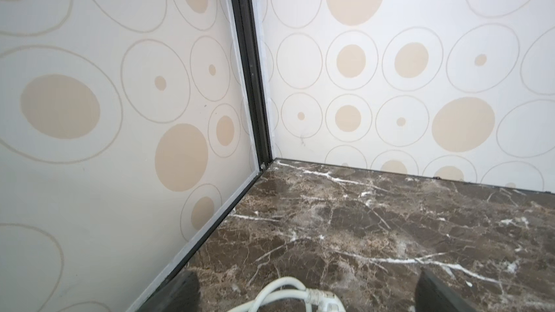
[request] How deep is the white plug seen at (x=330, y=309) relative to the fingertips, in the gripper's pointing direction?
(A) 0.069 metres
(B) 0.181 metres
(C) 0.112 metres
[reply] (A) 0.069 metres
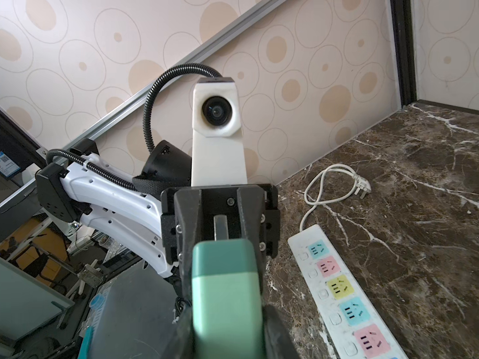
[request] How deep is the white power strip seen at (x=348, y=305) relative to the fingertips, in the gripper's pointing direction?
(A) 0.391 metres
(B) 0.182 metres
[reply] (B) 0.182 metres
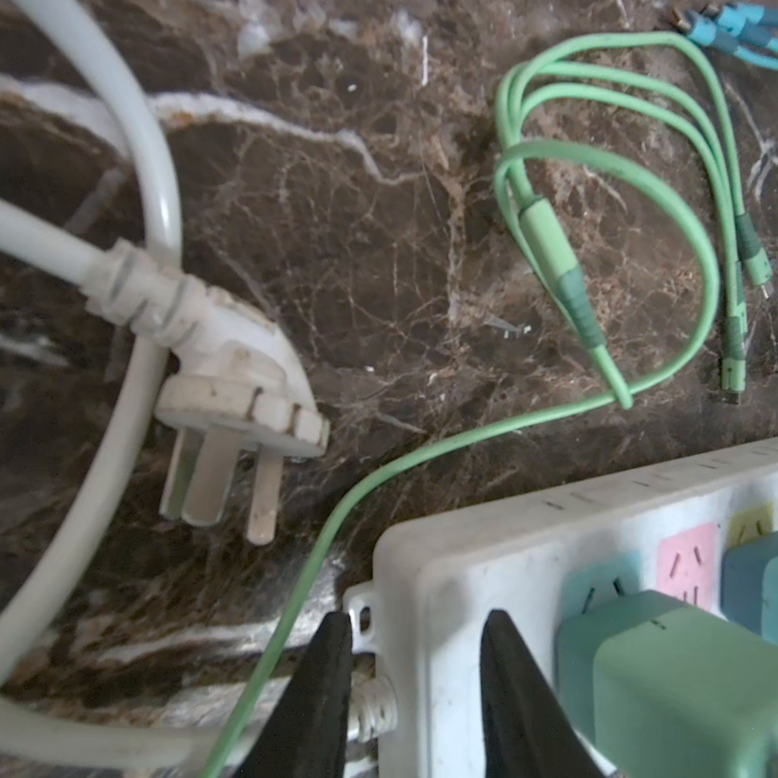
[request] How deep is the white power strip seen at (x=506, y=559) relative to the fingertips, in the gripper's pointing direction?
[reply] 0.016 metres
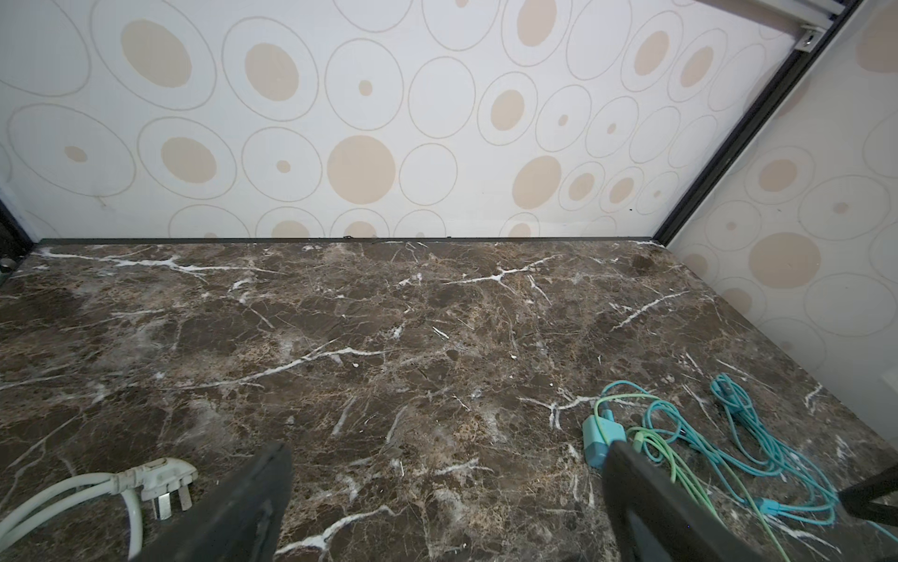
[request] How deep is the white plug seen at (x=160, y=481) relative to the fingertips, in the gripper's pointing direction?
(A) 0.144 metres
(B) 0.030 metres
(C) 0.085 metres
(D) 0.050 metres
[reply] (C) 0.085 metres
